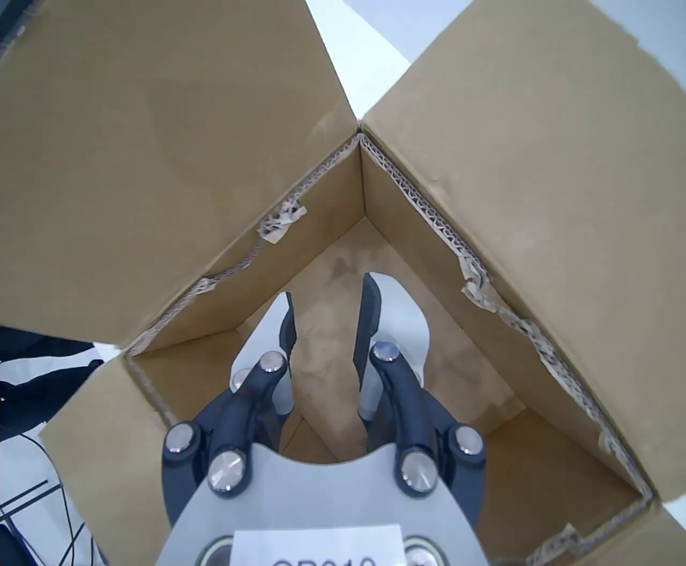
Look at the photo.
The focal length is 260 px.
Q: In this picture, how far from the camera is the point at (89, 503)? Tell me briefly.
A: The point at (89, 503) appears at a camera distance of 6.9 inches.
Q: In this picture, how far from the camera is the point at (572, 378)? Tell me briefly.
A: The point at (572, 378) appears at a camera distance of 5.5 inches.
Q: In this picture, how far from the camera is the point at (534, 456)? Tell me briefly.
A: The point at (534, 456) appears at a camera distance of 9.2 inches.
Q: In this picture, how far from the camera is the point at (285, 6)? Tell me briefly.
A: The point at (285, 6) appears at a camera distance of 3.7 inches.
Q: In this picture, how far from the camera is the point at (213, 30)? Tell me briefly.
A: The point at (213, 30) appears at a camera distance of 3.5 inches.
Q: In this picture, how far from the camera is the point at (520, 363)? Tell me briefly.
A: The point at (520, 363) appears at a camera distance of 7.8 inches.
